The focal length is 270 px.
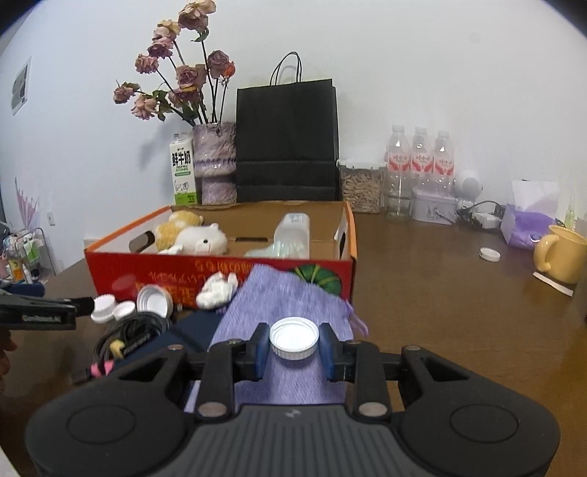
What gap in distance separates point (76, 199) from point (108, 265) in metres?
1.20

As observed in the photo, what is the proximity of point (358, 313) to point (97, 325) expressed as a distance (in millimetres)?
305

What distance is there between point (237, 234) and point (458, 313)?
37.9 centimetres

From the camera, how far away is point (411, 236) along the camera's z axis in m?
0.49

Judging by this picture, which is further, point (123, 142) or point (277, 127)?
point (123, 142)

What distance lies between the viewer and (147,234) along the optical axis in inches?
16.04

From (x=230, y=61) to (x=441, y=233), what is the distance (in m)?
0.75

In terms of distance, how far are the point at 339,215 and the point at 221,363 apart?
0.39m

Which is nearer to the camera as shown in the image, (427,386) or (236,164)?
(427,386)

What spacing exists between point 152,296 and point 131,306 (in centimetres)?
4.3

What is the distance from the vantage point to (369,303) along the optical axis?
29.6 centimetres

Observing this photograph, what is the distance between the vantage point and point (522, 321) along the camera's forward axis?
0.23m

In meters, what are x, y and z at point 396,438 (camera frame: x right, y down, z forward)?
(0.021, 0.036, 0.046)

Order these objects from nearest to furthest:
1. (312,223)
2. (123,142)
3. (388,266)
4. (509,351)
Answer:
(509,351), (388,266), (312,223), (123,142)

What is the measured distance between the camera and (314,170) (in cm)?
62.4

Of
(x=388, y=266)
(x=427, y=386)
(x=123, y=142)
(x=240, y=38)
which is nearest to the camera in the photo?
(x=427, y=386)

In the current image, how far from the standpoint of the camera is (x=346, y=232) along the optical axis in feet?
1.04

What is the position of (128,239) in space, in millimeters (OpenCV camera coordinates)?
(-253, -39, 363)

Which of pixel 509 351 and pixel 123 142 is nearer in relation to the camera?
pixel 509 351

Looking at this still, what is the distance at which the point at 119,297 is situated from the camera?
296mm

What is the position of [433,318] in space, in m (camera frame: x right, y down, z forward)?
(0.150, 0.057, 0.262)

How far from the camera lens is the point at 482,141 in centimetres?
56.7

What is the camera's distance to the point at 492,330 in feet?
0.76
